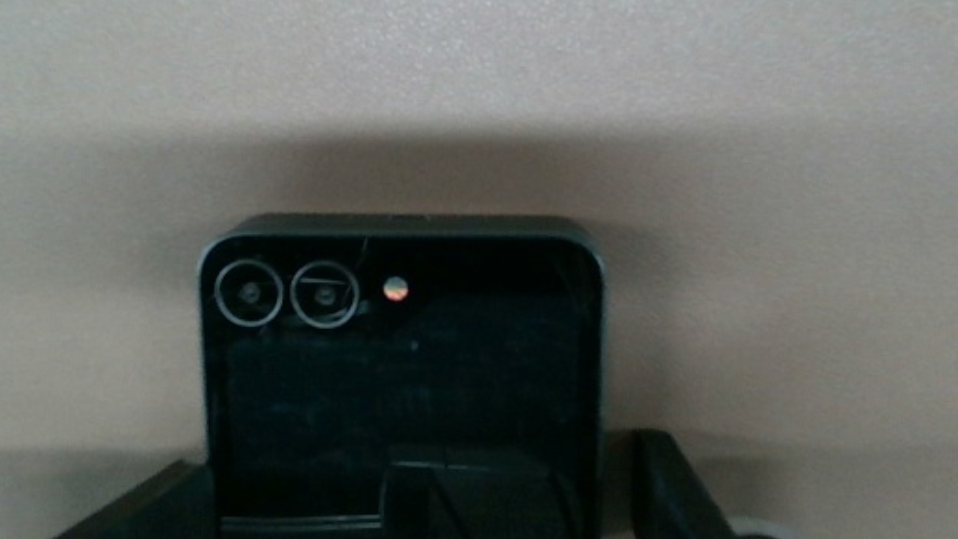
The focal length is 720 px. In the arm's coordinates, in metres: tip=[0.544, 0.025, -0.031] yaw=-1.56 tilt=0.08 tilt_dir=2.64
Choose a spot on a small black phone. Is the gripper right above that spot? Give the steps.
Small black phone: at (405, 425)
Going straight down, the gripper lands at: (420, 444)
Offset right in the picture ≈ 0.002 m
Offset up in the picture ≈ 0.024 m
Picture right, in the arm's axes = (cos(yaw), sin(yaw)) = (cos(-1.56), sin(-1.56)) = (0.011, -1.000)
Picture up, in the arm's axes = (-sin(yaw), cos(yaw)) = (1.000, 0.011)
Move = offset right × picture right + offset up × picture up = 0.002 × (0.011, -1.000) + 0.024 × (1.000, 0.011) = (0.024, -0.002) m
Target = tip + move = (0.544, 0.025) + (0.024, -0.002) = (0.568, 0.023) m
Distance to move = √(0.024² + (-0.002)²) = 0.024 m
Lined up (within 0.02 m)? 0.024 ≥ 0.02, so no
